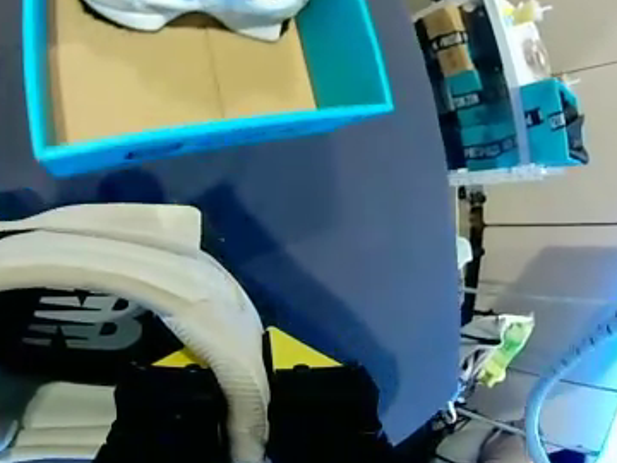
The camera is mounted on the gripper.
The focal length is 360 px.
Input: Which is further off, the surface at (252,54) or the surface at (436,422)?
Output: the surface at (436,422)
Input: Please compute the straight-line distance between the surface at (125,35) and the surface at (297,45). Use cm.
Output: roughly 24.9 cm
Input: How far away from the viewer does the surface at (297,45) sit (cm)?
Output: roughly 48.2 cm
